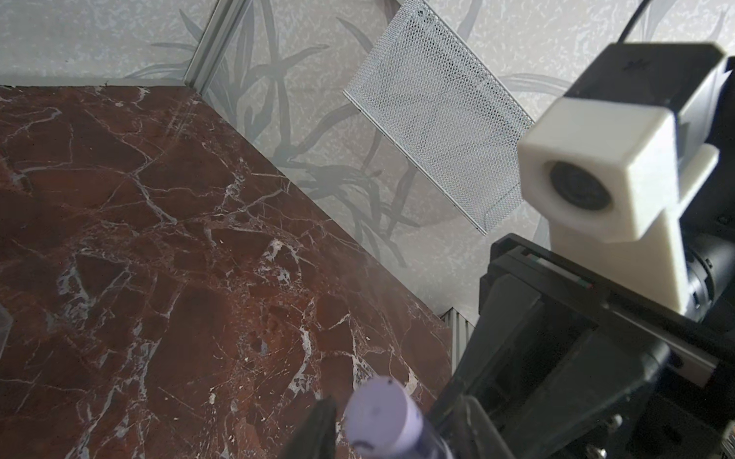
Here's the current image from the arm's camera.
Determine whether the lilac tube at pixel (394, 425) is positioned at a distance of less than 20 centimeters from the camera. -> yes
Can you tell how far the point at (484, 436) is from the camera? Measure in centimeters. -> 7.4 centimeters
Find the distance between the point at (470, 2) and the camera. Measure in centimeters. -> 55.9 centimeters
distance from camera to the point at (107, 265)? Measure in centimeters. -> 35.1 centimeters
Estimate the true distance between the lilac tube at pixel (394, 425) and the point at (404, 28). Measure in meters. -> 0.564 meters
